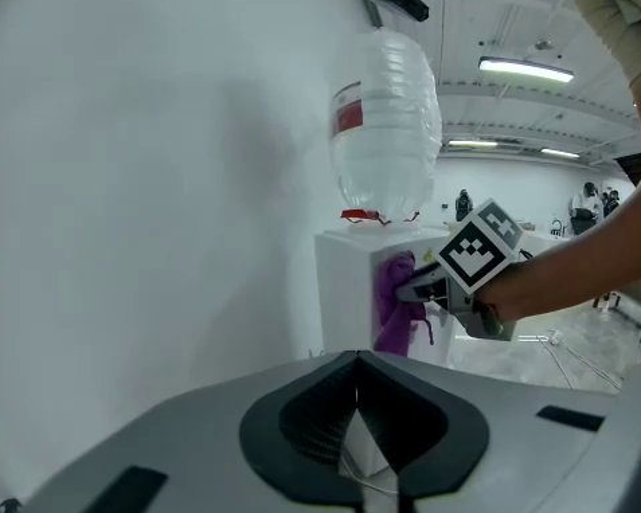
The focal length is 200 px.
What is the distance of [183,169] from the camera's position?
29.4cm

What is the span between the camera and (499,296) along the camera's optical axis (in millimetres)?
185

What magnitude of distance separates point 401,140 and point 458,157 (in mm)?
5969

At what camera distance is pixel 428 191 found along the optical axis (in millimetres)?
405

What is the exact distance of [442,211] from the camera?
179.80 inches

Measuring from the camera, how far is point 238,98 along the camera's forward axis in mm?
360

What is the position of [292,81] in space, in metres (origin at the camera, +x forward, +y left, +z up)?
(0.489, 0.102, 0.515)

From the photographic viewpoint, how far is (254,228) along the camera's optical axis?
0.448 metres

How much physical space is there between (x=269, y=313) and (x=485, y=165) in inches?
250.36

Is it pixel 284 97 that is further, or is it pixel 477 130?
pixel 477 130

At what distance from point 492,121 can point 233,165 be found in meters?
5.687

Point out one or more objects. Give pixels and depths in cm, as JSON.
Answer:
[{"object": "cloth", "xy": [394, 301], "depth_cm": 32.3}, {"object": "bottle", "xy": [383, 126], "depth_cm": 34.3}, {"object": "dispenser", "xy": [351, 288], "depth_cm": 40.0}]

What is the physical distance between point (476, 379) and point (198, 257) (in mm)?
393

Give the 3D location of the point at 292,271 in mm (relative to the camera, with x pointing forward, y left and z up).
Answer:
(570, 79, -43)

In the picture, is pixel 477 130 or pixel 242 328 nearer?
pixel 242 328

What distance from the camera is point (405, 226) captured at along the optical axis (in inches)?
17.66

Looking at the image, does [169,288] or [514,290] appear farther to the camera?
[169,288]

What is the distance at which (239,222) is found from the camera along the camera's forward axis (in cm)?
41.2
